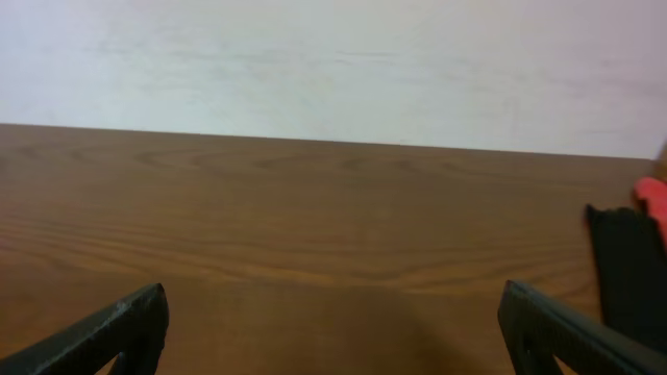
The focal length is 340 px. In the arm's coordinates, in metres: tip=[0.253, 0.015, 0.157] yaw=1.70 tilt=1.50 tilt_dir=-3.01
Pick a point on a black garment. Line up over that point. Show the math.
Black garment: at (631, 259)
Spot straight below the gripper: below the image
Offset right in the image ≈ 0.315 m
Offset up in the image ≈ 0.206 m
Image right, in the arm's axes = (cos(yaw), sin(yaw)) = (cos(1.70), sin(1.70)) = (-0.129, 0.992)
Image up, in the arm's axes = (-sin(yaw), cos(yaw)) = (-0.992, -0.129)
Move = offset right · image right + offset up · image up = 0.315 · (-0.129, 0.992) + 0.206 · (-0.992, -0.129) = (-0.245, 0.286) m
New position = tip + move = (0.253, 0.015) + (-0.245, 0.286) = (0.008, 0.301) m
Length of the move = √((-0.245)² + 0.286²) = 0.377 m
Lined up before moving (within 0.02 m)? 0.377 ≥ 0.02, so no
